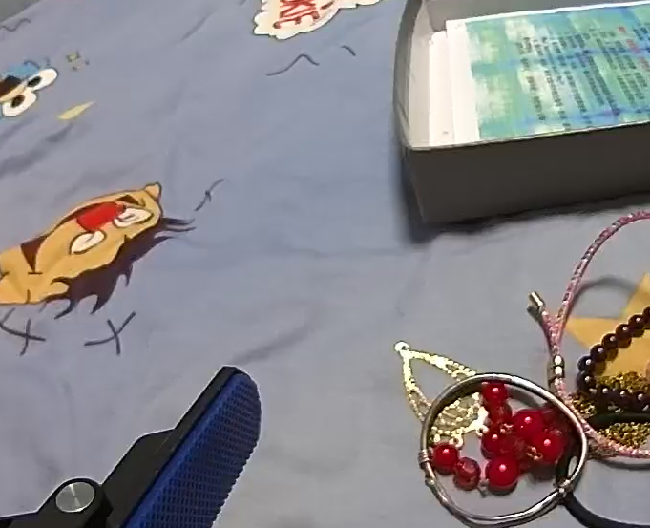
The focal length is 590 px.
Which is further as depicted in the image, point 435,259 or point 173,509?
point 435,259

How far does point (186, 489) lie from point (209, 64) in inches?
13.83

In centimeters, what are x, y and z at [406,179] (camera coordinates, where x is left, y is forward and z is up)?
(-3.5, 25.3, 3.7)

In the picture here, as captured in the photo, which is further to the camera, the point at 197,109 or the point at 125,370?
the point at 197,109

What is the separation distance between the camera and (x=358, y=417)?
0.179 m

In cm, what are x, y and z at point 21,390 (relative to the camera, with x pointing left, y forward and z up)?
(13.3, 22.4, -5.4)

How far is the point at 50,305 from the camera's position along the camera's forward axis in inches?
9.90

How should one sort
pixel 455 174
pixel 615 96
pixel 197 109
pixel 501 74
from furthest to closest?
pixel 197 109 → pixel 501 74 → pixel 615 96 → pixel 455 174

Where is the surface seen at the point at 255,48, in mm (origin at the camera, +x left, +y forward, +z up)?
(54, 392, 147)

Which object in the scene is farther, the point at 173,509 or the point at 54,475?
the point at 54,475

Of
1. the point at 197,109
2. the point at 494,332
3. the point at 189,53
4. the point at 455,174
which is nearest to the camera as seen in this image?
the point at 494,332

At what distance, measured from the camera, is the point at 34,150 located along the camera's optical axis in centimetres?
37.8

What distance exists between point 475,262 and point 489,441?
0.071 metres

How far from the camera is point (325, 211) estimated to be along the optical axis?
25.2cm

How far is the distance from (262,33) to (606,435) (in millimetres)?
356

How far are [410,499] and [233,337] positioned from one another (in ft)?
0.284

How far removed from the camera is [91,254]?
0.885 ft

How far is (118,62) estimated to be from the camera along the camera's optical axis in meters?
0.436

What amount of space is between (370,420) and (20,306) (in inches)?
7.12

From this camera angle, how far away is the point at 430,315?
0.196 meters

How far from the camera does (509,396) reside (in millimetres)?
169

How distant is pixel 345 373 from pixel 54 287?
154 millimetres

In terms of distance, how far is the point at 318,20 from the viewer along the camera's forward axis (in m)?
0.397
